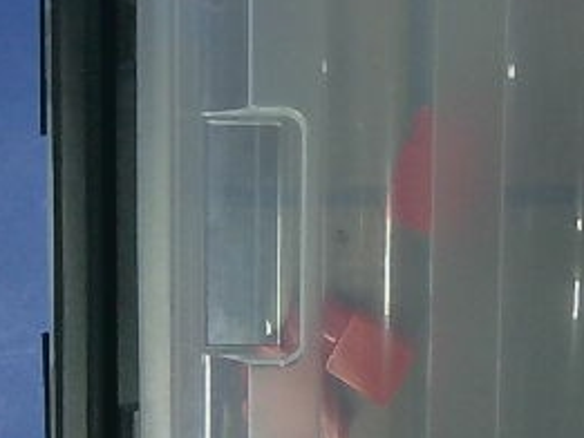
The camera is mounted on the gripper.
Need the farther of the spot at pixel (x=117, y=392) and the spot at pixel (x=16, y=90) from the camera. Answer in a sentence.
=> Of the spot at pixel (x=117, y=392) and the spot at pixel (x=16, y=90), the more distant from the viewpoint is the spot at pixel (x=16, y=90).
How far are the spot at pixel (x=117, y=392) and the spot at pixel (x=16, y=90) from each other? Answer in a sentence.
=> distance from the spot at pixel (x=117, y=392) to the spot at pixel (x=16, y=90) is roughly 22.3 cm
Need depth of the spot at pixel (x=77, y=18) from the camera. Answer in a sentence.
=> From the lens, the spot at pixel (x=77, y=18) is about 32.6 cm away.
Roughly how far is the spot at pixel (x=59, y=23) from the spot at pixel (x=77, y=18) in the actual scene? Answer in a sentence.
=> Measured in 3D, the distance from the spot at pixel (x=59, y=23) to the spot at pixel (x=77, y=18) is 0.6 cm.
